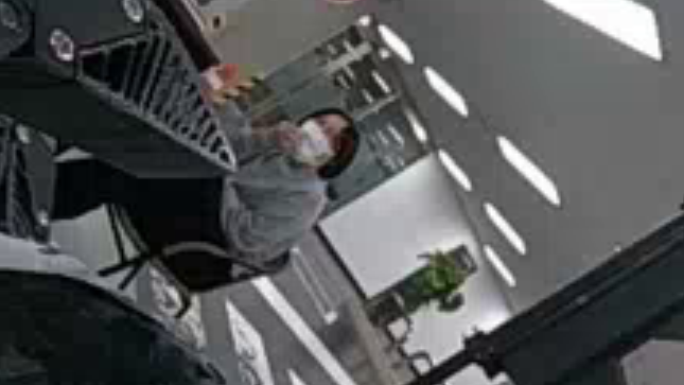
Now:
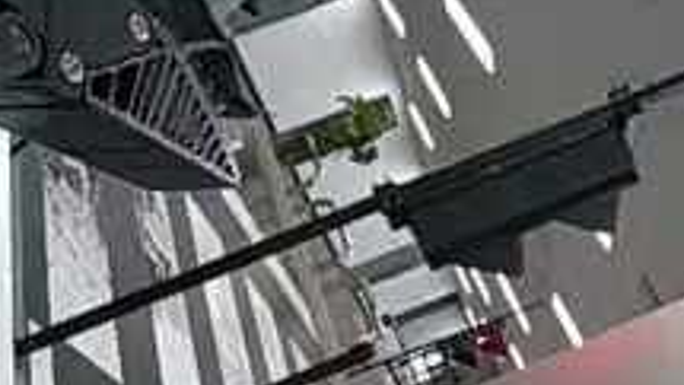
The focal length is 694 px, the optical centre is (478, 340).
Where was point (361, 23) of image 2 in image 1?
[429, 185]
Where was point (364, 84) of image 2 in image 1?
[440, 238]
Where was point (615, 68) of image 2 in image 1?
[679, 177]
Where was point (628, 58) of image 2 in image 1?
out of view
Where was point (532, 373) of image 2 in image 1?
out of view
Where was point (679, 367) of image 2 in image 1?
out of view
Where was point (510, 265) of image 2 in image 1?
out of view
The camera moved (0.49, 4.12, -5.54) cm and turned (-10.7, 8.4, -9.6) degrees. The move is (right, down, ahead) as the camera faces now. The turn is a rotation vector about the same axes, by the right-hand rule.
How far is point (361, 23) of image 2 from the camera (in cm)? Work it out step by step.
In image 1: (429, 185)
Lens distortion: small
Corrected for the turn = (429, 185) rotated by (10.7, -8.4, 9.6) degrees = (359, 21)
Parallax in x = 359 - 361 = -2 px, too small to triangulate
Depth: about 859.1 cm
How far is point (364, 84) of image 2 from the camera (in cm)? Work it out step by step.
In image 1: (440, 238)
Lens distortion: small
Corrected for the turn = (440, 238) rotated by (10.7, -8.4, 9.6) degrees = (362, 83)
Parallax in x = 362 - 364 = -2 px, too small to triangulate
Depth: about 886.0 cm
